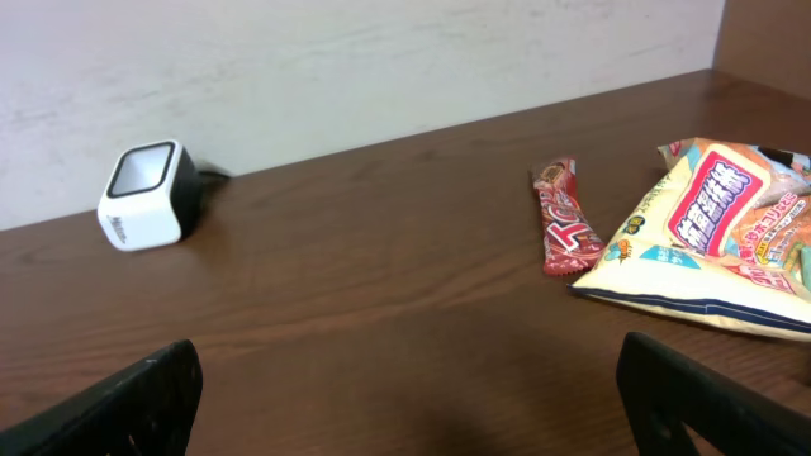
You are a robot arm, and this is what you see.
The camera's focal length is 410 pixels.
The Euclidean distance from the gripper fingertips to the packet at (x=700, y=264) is 24.9 cm.
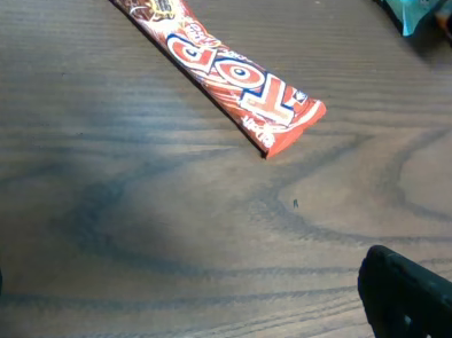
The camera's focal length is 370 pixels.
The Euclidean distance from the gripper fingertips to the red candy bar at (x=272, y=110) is 15.8 cm.
